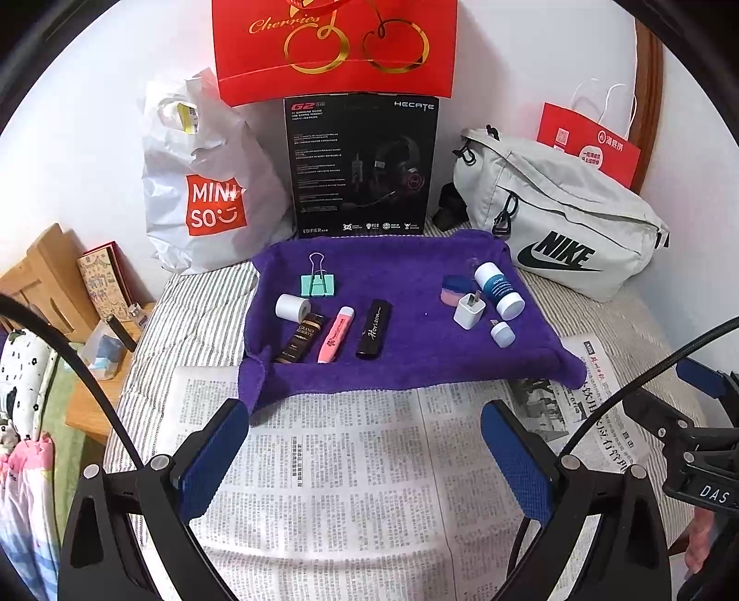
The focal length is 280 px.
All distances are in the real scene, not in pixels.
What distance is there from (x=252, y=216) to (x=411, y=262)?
0.753 ft

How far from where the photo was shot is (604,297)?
349 millimetres

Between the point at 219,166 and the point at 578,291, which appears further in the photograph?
the point at 578,291

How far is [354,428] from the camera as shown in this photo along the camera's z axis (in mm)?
246

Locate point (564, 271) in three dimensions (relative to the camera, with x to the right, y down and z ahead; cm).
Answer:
(30.7, -7.7, 35.4)

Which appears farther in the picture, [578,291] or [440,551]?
[578,291]

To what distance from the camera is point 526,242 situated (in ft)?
1.167

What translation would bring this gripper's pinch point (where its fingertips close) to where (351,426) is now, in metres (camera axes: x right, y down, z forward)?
(-0.012, 0.062, 0.116)

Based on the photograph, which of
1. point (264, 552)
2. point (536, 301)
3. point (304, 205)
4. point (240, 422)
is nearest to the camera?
point (240, 422)

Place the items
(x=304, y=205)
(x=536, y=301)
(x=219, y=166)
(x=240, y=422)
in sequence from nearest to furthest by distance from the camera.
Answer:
(x=240, y=422) < (x=219, y=166) < (x=536, y=301) < (x=304, y=205)

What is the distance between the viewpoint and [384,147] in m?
0.342

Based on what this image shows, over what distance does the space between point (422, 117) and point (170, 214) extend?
1.230 feet

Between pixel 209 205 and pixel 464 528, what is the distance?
441 mm

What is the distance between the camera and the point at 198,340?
311 millimetres

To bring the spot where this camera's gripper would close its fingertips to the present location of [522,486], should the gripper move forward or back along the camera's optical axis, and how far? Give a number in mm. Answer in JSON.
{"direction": "back", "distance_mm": 61}

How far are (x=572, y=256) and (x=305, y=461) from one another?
0.432 meters

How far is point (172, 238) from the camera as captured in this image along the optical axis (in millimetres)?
336

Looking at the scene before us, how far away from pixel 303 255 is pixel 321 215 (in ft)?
0.282

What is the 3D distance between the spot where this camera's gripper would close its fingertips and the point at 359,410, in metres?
0.136

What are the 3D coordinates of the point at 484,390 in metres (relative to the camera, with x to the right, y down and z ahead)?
(0.123, 0.071, 0.268)

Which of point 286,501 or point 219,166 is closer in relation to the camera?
point 286,501

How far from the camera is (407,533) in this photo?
0.178 meters

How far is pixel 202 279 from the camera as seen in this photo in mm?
385

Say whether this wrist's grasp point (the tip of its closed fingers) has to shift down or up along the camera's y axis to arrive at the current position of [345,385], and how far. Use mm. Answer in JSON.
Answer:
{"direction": "down", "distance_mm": 25}

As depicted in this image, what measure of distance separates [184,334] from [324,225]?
269 mm

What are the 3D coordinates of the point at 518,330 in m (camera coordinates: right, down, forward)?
(0.190, 0.012, 0.315)

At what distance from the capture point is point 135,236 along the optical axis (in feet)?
1.542
